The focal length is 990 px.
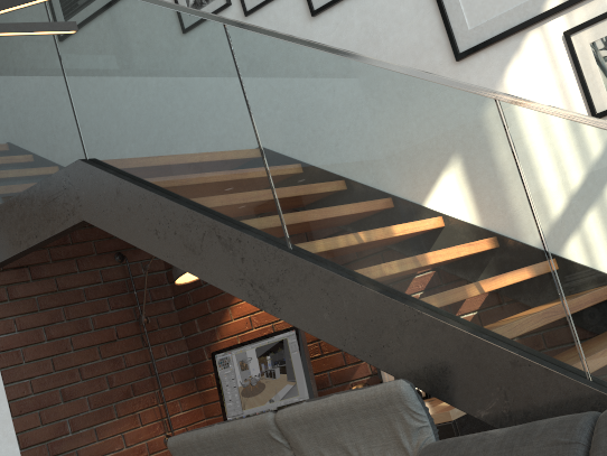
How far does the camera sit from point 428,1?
15.2ft

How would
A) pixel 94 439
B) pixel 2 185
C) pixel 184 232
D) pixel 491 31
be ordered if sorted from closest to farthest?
pixel 184 232 < pixel 491 31 < pixel 2 185 < pixel 94 439

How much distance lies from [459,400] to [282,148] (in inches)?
45.7

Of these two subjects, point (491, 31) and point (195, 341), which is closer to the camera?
point (491, 31)

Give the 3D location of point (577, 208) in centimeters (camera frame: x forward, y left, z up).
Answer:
(302, -84, 6)

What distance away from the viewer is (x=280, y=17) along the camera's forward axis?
5.27 m

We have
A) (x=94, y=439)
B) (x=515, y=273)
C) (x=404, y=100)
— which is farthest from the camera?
(x=94, y=439)

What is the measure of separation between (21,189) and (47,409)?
46.3 inches

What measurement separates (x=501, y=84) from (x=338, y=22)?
100 centimetres

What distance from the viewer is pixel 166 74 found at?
418 cm

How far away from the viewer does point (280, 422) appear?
369 centimetres

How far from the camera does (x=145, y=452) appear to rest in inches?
223

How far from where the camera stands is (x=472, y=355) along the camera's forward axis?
329 cm

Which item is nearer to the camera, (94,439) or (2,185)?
(2,185)

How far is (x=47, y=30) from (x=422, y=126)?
1341 mm

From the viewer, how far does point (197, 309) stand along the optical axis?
5.96 metres

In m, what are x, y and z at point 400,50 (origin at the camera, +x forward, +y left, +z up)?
(4.78, -0.47, 0.86)

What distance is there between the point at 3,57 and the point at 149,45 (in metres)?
1.09

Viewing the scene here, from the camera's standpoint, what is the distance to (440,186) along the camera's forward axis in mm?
3344

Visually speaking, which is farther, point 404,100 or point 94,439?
point 94,439

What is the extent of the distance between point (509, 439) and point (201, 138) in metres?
1.82

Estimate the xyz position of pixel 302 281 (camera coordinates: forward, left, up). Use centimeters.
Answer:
(375, 0, -20)

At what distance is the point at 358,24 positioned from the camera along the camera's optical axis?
16.2 feet
